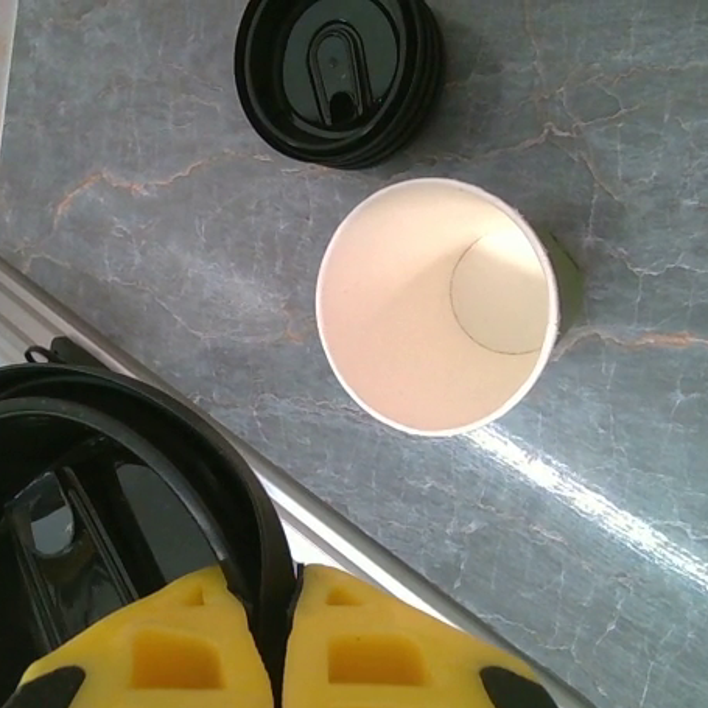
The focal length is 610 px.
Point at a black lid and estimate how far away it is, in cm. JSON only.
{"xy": [339, 77], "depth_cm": 28.4}
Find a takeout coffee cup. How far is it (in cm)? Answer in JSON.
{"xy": [444, 296], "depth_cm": 30.5}
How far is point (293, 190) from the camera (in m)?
0.363
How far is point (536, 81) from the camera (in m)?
0.275
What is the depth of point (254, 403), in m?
0.409
